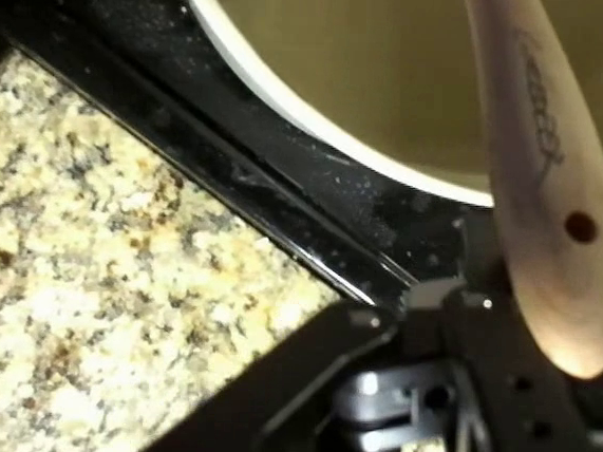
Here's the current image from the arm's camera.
is the point at (504, 360) more distant from the lens than the point at (252, 102) Answer: no
How far from the camera would you say the point at (57, 237) is? Answer: about 363 mm
Where along the depth axis is the point at (516, 213), counting from the camera? Answer: about 139 mm
Tell me the distance between the point at (504, 360) and the point at (57, 237). Answer: about 294 mm
Where along the depth axis is the point at (440, 19), counting from the camera? Answer: about 317 mm
Estimate depth: the point at (186, 23). Answer: about 316 mm
